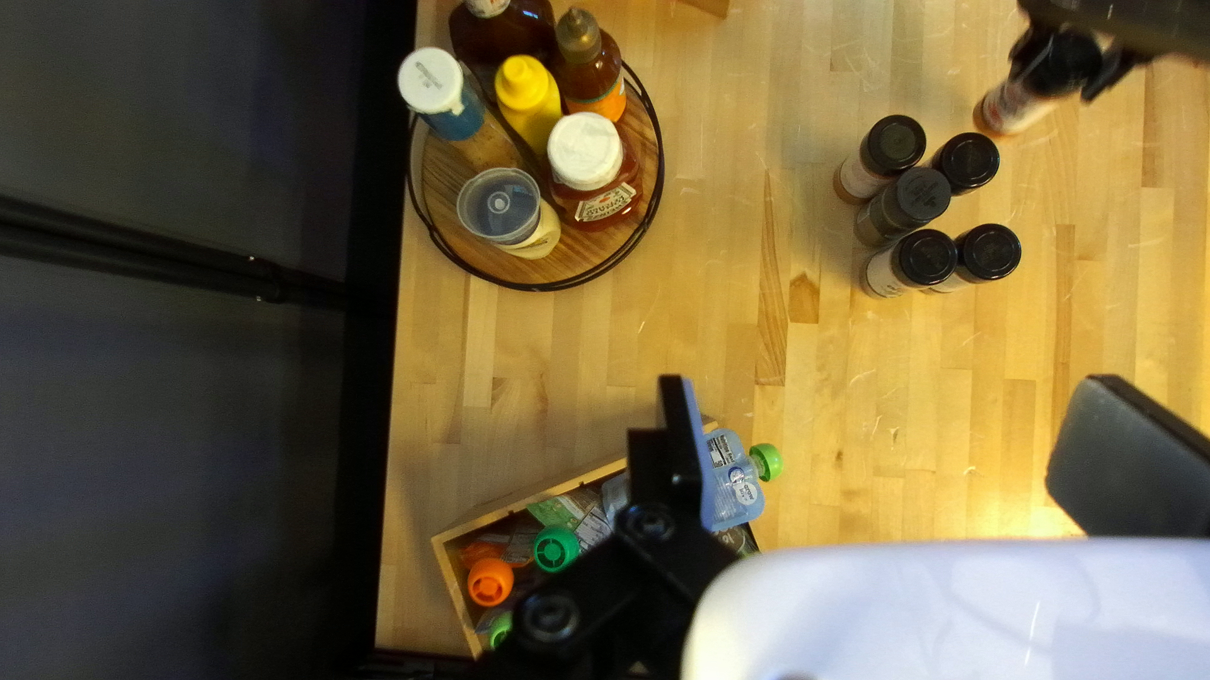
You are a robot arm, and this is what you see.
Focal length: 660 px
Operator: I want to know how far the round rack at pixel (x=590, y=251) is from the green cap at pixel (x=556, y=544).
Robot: 27.5 centimetres
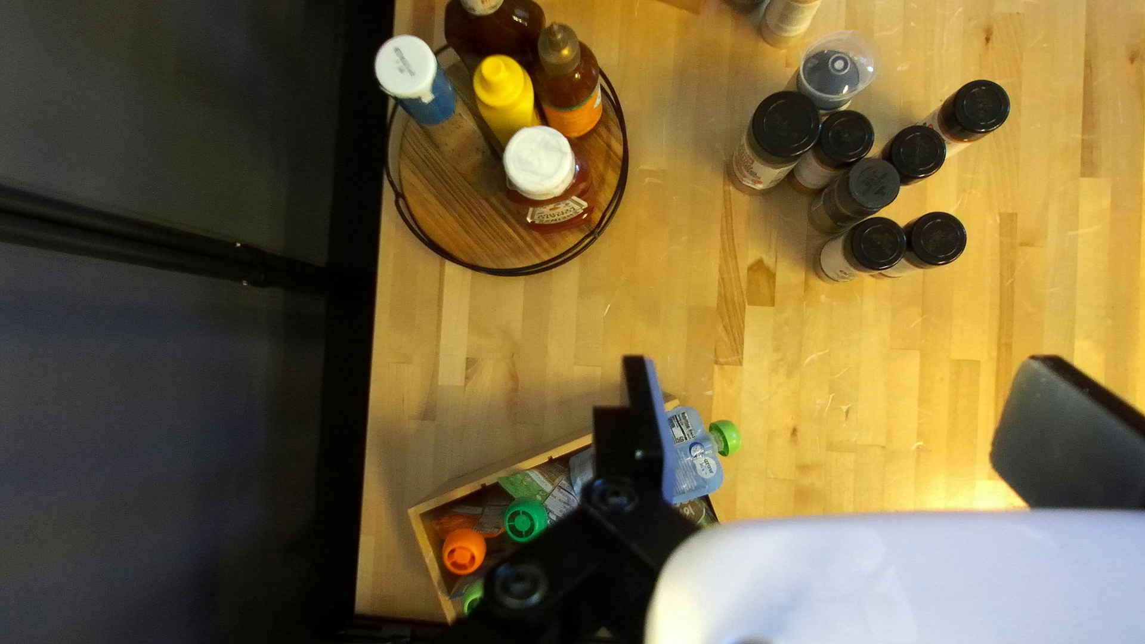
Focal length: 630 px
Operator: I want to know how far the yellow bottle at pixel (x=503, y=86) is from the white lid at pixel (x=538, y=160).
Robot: 6.6 centimetres
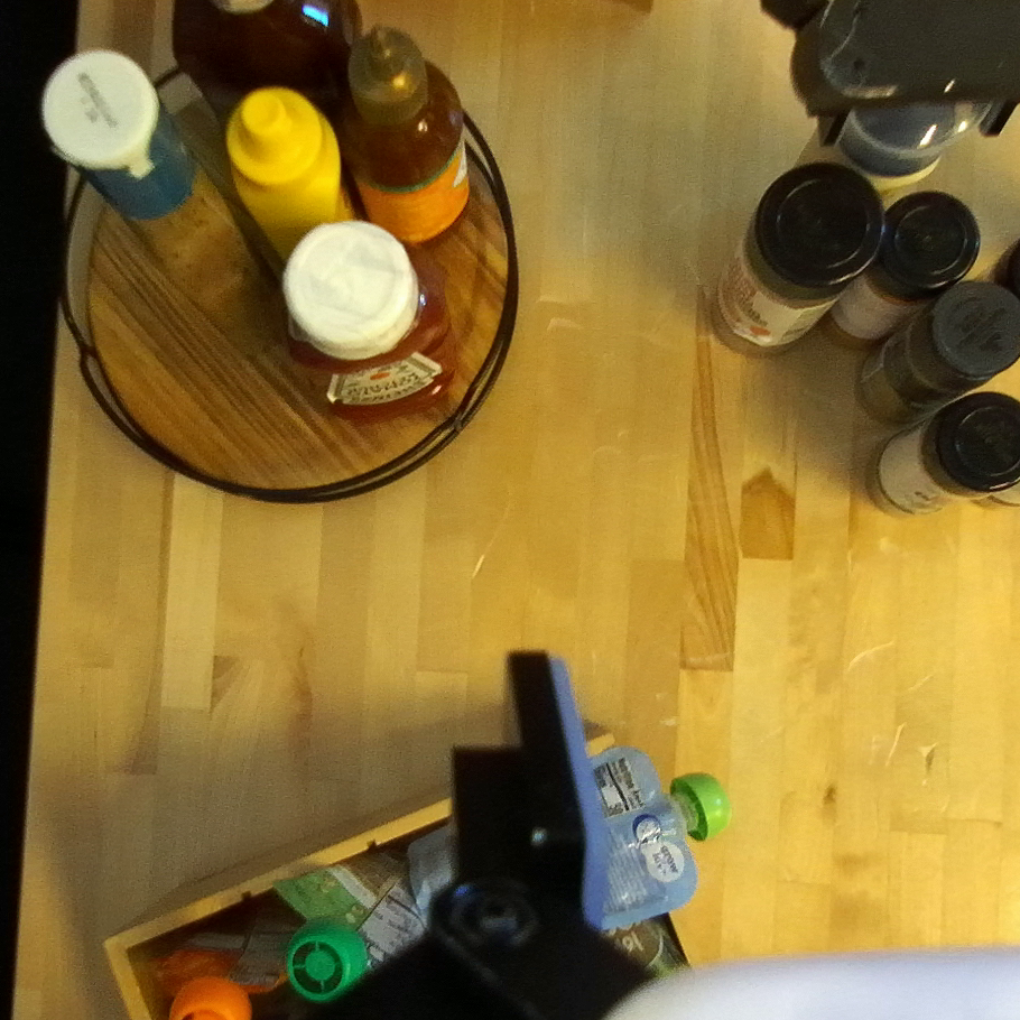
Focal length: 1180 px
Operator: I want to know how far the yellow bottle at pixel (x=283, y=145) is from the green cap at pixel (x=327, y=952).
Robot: 33.1 centimetres
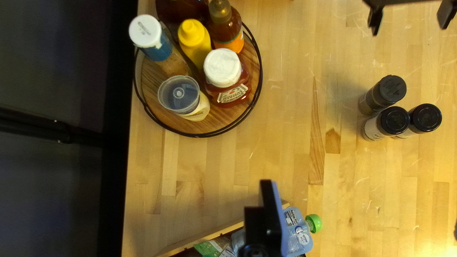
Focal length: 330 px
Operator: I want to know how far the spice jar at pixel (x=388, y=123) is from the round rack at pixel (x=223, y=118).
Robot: 28.1 centimetres
